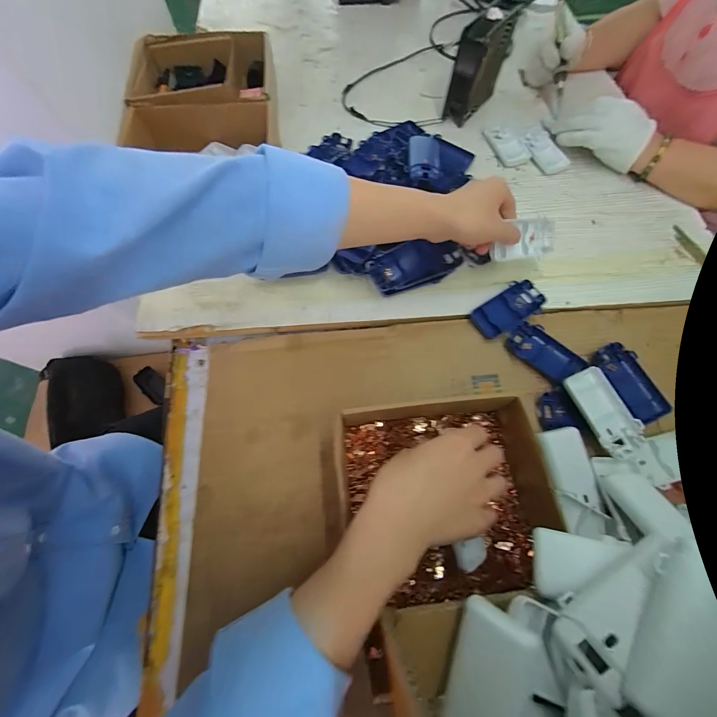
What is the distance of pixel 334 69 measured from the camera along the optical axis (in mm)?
610

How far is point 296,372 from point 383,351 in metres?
0.113

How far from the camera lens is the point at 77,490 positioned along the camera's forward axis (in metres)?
0.372

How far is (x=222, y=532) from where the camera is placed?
0.331 m

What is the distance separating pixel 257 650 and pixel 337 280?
37.8 centimetres

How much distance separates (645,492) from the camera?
298 mm

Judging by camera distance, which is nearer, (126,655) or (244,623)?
(244,623)

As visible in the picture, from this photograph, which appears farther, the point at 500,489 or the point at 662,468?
the point at 662,468

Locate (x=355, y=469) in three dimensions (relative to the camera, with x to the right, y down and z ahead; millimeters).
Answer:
(-3, 114, 323)

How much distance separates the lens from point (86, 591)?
1.200ft

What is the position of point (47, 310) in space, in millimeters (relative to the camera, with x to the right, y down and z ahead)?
(-209, -32, 211)

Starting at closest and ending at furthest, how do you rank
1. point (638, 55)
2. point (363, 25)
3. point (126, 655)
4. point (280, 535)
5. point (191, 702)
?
point (191, 702), point (280, 535), point (126, 655), point (638, 55), point (363, 25)

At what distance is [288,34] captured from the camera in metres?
0.665

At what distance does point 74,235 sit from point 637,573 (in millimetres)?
385

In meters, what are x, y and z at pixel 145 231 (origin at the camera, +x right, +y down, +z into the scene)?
(-0.133, -0.079, 0.197)

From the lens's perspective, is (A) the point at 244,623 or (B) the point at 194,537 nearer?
(A) the point at 244,623

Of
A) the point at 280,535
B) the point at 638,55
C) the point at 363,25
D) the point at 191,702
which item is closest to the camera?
the point at 191,702

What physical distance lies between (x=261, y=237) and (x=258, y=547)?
11.81 inches

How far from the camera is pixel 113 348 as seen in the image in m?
0.788

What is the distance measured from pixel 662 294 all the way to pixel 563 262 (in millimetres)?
130

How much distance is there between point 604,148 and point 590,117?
4.9 cm

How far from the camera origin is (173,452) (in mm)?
365

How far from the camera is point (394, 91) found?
586mm
